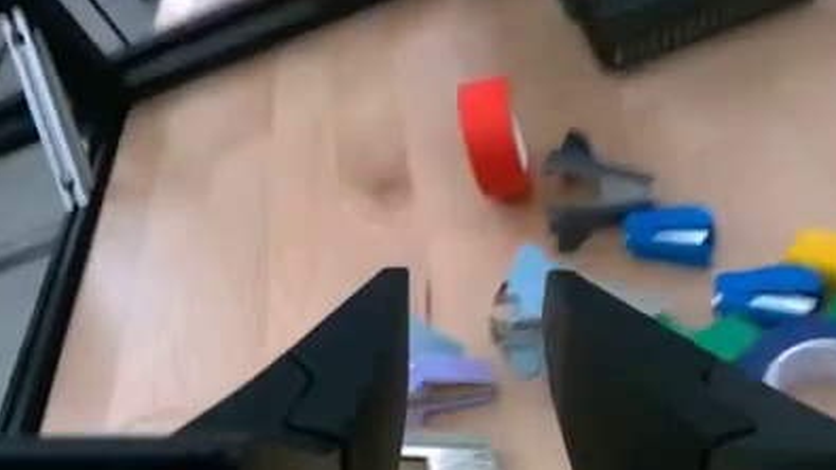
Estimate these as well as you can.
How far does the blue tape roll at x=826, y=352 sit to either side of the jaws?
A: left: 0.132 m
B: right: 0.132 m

B

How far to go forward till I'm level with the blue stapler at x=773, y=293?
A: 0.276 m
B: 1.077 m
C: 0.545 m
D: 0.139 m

D

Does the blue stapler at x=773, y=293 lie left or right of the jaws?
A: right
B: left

A

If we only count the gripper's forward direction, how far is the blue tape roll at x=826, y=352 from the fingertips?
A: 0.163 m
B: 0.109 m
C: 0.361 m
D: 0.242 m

B

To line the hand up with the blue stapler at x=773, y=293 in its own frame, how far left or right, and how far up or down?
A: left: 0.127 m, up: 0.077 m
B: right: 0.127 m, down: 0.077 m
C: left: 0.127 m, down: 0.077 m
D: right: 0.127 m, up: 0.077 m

B

